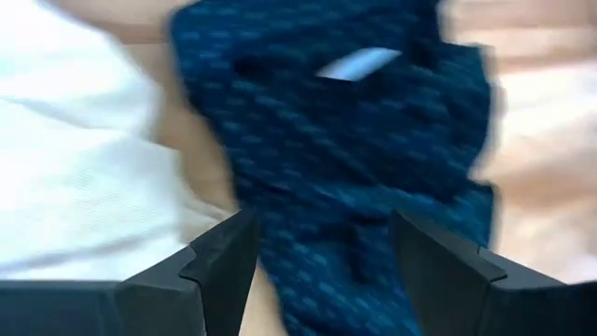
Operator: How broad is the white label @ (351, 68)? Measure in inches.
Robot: Just about 0.8 in.
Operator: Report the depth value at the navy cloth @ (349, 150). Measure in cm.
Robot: The depth is 23.2 cm.
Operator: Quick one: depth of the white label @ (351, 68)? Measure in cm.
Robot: 23.2 cm or so.
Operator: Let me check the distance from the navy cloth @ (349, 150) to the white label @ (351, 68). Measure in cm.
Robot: I'd say 6.3 cm.
